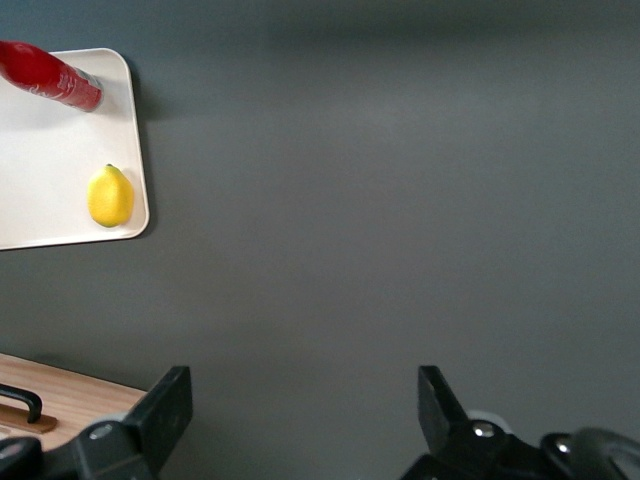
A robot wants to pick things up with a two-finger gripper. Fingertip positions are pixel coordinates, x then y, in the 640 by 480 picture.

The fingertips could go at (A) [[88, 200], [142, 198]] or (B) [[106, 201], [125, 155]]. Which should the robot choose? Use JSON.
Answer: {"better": "A", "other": "finger_hits_object"}

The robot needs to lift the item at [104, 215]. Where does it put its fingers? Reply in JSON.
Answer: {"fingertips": [[85, 177], [147, 184]]}

